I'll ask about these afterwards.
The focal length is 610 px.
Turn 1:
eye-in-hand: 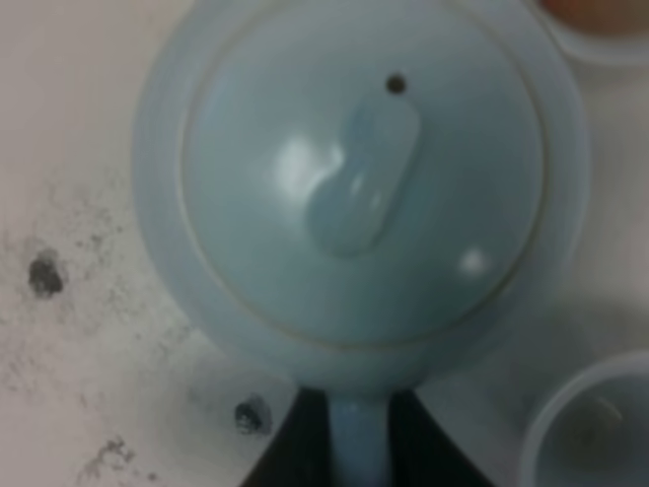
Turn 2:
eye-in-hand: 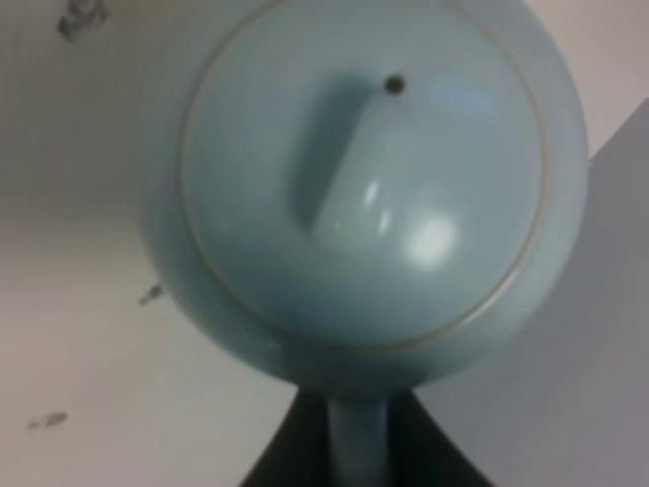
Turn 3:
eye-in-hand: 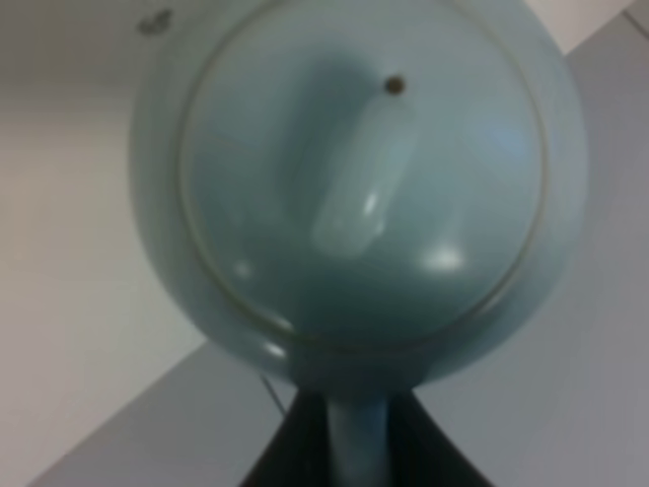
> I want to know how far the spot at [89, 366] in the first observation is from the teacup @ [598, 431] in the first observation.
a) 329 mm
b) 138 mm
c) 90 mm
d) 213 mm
b
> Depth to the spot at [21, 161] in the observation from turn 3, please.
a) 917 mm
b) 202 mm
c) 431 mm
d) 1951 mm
b
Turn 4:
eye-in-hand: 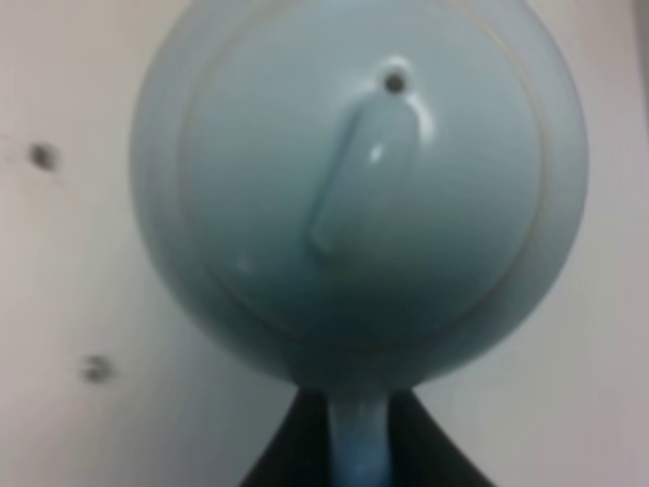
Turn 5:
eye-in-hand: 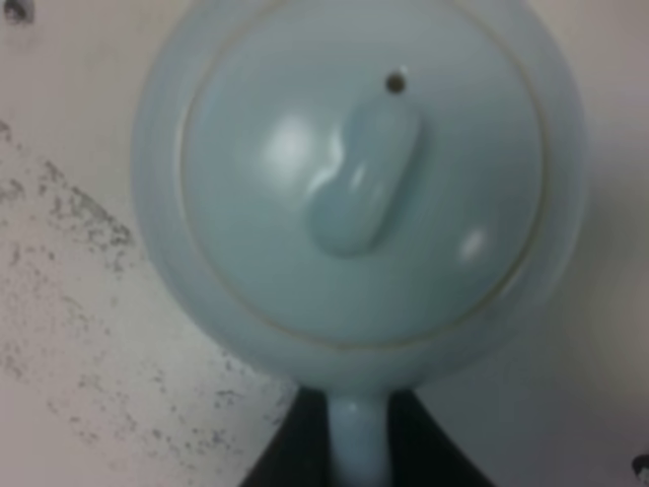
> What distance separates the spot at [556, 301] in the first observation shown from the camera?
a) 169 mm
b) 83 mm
a
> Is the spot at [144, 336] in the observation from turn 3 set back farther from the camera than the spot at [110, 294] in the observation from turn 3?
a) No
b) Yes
b
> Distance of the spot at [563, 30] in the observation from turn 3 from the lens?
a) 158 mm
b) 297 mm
b
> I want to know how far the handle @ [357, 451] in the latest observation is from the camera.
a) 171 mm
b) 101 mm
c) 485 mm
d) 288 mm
b
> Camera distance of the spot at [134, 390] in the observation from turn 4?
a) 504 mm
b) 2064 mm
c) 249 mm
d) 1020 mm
c
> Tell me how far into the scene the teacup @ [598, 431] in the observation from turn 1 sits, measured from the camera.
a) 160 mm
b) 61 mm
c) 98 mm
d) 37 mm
a
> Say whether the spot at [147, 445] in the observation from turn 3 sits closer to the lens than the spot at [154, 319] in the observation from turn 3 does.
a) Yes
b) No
b
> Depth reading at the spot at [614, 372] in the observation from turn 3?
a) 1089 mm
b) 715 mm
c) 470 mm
c
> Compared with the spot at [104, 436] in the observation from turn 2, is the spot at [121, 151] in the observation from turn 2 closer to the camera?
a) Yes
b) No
a
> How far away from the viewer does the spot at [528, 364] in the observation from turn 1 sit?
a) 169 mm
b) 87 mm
a
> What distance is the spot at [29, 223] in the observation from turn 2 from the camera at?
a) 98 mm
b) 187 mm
b
